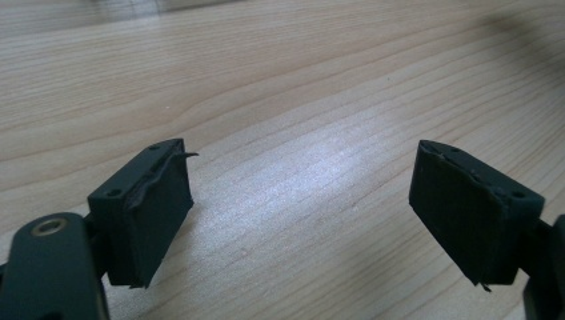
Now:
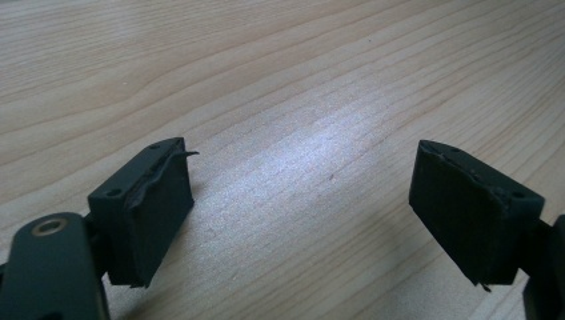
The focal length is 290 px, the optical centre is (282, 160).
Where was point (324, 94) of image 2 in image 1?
[347, 126]
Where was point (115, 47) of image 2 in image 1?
[160, 73]
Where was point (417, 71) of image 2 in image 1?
[432, 109]
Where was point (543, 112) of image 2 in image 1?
[548, 154]
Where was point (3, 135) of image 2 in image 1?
[60, 149]
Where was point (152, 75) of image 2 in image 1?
[192, 101]
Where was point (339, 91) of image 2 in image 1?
[360, 124]
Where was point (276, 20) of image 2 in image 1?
[304, 56]
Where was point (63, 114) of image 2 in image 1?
[112, 132]
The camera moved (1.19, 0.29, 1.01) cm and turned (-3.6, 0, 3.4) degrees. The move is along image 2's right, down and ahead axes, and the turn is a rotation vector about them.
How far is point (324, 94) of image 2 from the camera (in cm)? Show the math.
Same point in image 1: (347, 126)
Lens distortion: small
Without the rotation = (347, 126) rotated by (3.6, 0, -3.4) degrees = (345, 104)
Disparity in x = 345 - 324 = 21 px
Pixels from centre = 345 - 282 = 63 px
Depth = (focal length · move right - pixels from centre · move ahead) / disparity = (290 · 1.19 - 63 · 1.01) / 21 = (345.1 - 63.63) / 21 = 281.47 / 21 = 13.4 cm
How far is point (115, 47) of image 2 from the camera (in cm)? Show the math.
Same point in image 1: (160, 73)
Lens distortion: small
Without the rotation = (160, 73) rotated by (3.6, 0, -3.4) degrees = (152, 60)
Disparity in x = 152 - 115 = 37 px
Pixels from centre = 152 - 282 = -130 px
Depth = (focal length · move right - pixels from centre · move ahead) / disparity = (290 · 1.19 - (-130) · 1.01) / 37 = (345.1 - (-131.3)) / 37 = 476.4 / 37 = 12.9 cm
